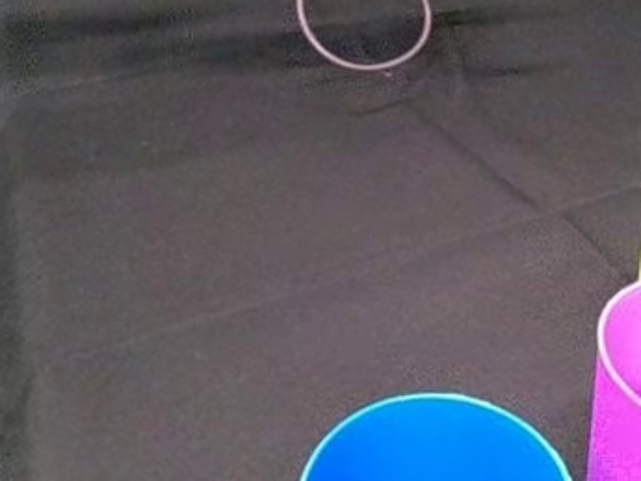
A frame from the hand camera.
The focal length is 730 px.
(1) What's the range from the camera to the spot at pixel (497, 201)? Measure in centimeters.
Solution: 39 cm
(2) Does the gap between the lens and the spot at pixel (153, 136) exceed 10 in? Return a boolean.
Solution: True
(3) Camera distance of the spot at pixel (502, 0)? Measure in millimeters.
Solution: 620 mm
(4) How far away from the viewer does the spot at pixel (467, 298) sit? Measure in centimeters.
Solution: 33 cm
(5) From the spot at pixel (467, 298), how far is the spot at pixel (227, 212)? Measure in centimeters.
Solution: 14 cm
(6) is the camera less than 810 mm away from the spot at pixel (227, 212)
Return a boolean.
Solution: True
